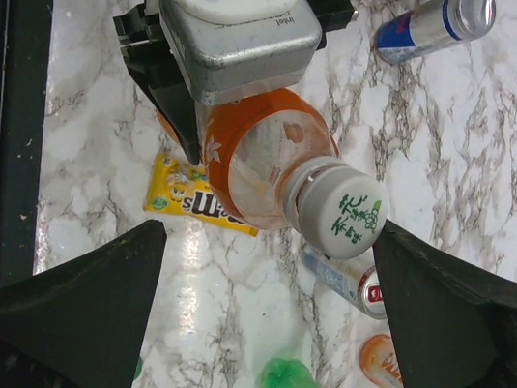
Prompt: Ranking the objects by how close they appear to the image's bottom edge, closest first, does the white cap at <338, 216> rank above the green bottle at <289, 385>?
Response: no

Prompt: Suppose the orange bottle at <277, 175> and the green bottle at <289, 385> traded spots. Would the orange bottle at <277, 175> then be nearer the camera than the green bottle at <289, 385>?
Response: no

Prompt: If the green bottle at <289, 385> were picked up and set down right beside the orange bottle at <277, 175>, would it have moved mostly toward the camera or away from the camera?
Response: toward the camera

Prompt: Suppose the picture is shown in a mirror. Does the white cap at <338, 216> then appear on the left?
Response: yes

Prompt: To retreat from the white cap at <338, 216>, should a gripper at the image's centre head right or left in the picture?
Response: left

